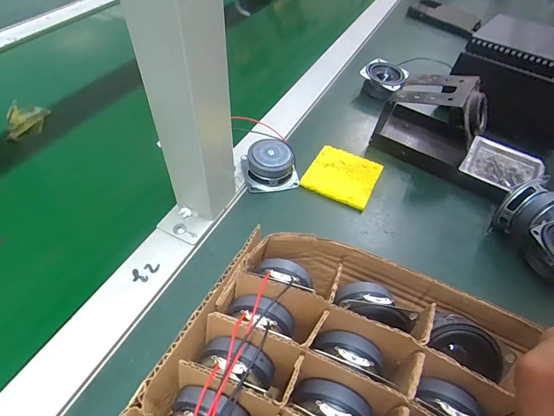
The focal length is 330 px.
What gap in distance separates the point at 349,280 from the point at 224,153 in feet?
0.451

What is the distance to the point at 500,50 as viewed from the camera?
0.358 m

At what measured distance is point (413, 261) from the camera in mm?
285

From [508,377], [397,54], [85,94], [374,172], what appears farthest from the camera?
[397,54]

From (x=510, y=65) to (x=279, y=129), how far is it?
25.7 cm

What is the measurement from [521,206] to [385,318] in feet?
0.562

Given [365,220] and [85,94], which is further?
[85,94]

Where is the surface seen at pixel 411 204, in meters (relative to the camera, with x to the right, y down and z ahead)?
(0.128, -0.004, 0.318)

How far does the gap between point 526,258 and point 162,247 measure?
1.000 ft

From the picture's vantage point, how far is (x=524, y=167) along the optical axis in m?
0.343

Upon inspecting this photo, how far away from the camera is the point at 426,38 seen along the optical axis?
2.001 ft

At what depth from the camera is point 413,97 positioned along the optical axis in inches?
12.71

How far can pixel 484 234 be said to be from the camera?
0.985ft

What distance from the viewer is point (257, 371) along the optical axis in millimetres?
180

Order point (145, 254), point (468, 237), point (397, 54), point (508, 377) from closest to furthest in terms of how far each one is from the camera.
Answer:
point (508, 377) < point (145, 254) < point (468, 237) < point (397, 54)

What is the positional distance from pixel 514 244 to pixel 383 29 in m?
0.549

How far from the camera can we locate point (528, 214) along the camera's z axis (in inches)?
10.77

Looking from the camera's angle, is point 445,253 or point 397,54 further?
point 397,54

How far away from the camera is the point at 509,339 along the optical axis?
8.60 inches

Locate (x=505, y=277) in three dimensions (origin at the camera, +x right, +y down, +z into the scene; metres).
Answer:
(0.192, 0.058, 0.279)

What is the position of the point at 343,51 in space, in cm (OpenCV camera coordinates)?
(10.1, -24.0, 50.8)

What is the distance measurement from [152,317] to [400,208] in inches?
9.16

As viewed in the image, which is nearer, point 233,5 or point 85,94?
point 85,94
